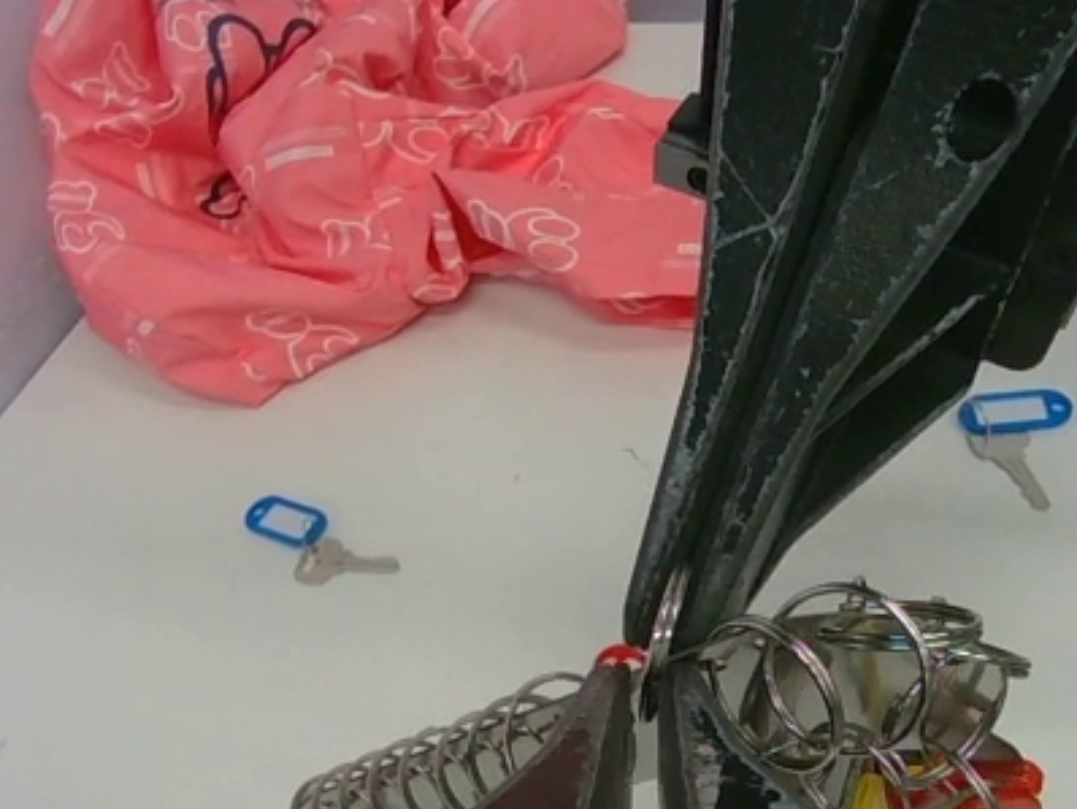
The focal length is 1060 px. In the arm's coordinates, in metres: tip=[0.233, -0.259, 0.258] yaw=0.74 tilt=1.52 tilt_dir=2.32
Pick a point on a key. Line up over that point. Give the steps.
Key: pixel (1005, 447)
Where the gripper would land: (640, 683)
Offset right in the picture: about 0.106 m
Offset up in the picture: about 0.235 m
Picture right, in the arm's axes = (cos(yaw), sin(yaw)) = (cos(0.74), sin(0.74)) = (0.738, 0.674)
Picture up, in the arm's axes = (-sin(yaw), cos(yaw)) = (-0.674, 0.738)
Move = offset right * picture right + offset up * picture up = 0.106 * (0.738, 0.674) + 0.235 * (-0.674, 0.738) = (-0.080, 0.245) m
Goal = tip + move = (0.233, -0.259) + (-0.080, 0.245) = (0.153, -0.014) m
Distance to move = sqrt((-0.080)^2 + 0.245^2) = 0.258 m
Lined up to begin with (within 0.02 m)? 0.258 >= 0.02, so no
